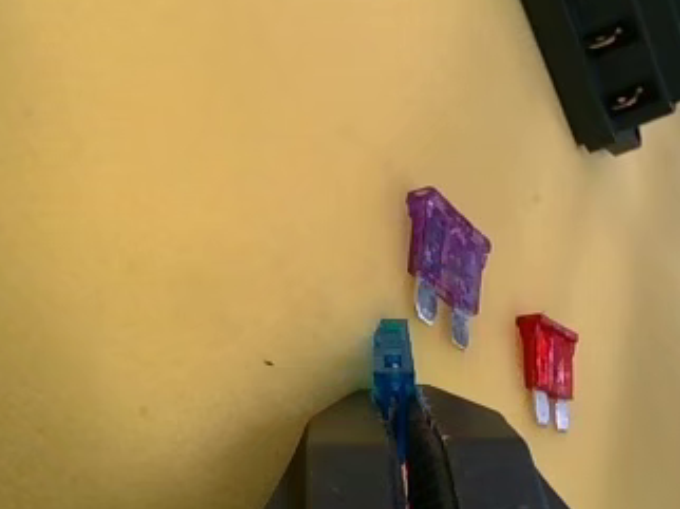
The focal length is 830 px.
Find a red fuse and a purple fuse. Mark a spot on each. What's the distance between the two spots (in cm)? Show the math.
Red fuse: pixel (550, 343), depth ≈ 14.8 cm
Purple fuse: pixel (446, 262), depth ≈ 12.4 cm
Offset across the image ≈ 2.5 cm
Depth offset = 14.8 - 12.4 = 2.4 cm
Distance = √(offset across the image² + depth offset²) = √(2.5² + 2.4²) = 3.5 cm
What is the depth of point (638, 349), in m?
0.210
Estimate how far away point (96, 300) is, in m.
0.075
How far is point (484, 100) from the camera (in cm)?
16.1
